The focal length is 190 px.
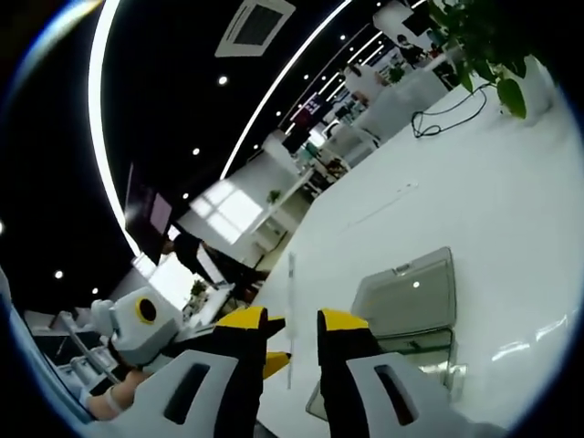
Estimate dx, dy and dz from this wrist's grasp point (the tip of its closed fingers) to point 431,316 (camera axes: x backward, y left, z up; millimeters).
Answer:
(-32, -152, -43)

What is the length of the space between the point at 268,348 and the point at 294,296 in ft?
0.581

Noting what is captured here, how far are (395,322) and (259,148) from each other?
6.140m

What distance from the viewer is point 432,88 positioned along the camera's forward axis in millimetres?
630

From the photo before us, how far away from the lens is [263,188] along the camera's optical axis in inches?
219.86

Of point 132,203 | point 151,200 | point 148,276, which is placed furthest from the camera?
point 148,276

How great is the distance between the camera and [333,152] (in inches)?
83.13

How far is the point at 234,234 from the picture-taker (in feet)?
16.711

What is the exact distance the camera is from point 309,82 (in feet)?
14.643

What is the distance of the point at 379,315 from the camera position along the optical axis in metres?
0.227

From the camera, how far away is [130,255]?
3491 mm

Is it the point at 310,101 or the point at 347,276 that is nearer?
the point at 347,276

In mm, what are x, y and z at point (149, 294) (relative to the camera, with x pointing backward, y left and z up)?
(-146, 146, -72)

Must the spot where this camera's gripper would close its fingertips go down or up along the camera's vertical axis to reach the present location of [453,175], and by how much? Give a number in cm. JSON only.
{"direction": "up", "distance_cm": 16.4}

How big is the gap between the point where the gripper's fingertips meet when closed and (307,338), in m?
0.283

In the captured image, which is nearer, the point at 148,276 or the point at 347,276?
the point at 347,276

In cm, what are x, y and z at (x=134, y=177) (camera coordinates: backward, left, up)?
(-68.2, 76.3, 22.0)

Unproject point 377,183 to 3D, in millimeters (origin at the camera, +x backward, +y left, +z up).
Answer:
(-634, -302, 140)

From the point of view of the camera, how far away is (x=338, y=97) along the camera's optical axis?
4.879 m

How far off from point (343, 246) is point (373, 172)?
1.312 feet

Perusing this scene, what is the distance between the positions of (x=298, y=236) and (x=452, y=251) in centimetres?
80.8

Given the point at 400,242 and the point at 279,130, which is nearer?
the point at 400,242

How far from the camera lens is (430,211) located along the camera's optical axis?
0.313m

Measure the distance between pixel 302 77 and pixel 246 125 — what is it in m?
2.023

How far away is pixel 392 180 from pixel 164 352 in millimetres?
663

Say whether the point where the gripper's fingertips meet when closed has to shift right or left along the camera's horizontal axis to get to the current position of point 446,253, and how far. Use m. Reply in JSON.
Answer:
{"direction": "right", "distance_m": 0.199}

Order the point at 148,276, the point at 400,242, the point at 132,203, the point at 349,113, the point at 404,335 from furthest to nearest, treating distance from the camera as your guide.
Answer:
1. the point at 349,113
2. the point at 148,276
3. the point at 132,203
4. the point at 400,242
5. the point at 404,335
